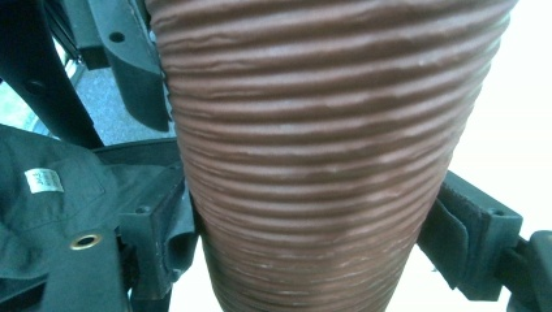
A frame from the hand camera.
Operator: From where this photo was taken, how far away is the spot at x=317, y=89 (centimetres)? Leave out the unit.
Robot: 4.5
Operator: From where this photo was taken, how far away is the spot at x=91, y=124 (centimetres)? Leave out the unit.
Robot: 43.7
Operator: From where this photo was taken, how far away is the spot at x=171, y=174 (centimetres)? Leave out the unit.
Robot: 8.3
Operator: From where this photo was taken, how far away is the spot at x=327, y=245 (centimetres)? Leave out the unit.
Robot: 6.2
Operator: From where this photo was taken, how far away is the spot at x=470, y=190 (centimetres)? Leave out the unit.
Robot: 7.3
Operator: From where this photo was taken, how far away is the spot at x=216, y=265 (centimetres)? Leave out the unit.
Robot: 7.7
